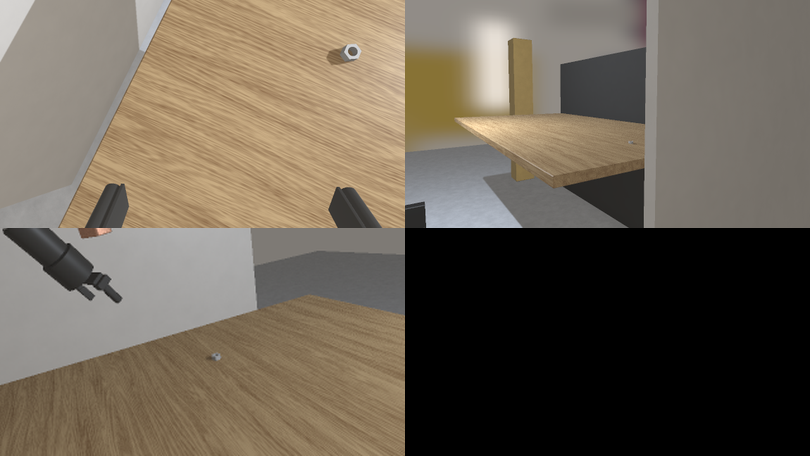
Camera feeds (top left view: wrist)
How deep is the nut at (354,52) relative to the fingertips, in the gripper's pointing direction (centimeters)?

About 18.7 cm.

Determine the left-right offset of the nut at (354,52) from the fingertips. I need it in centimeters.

14.8 cm to the right, roughly.

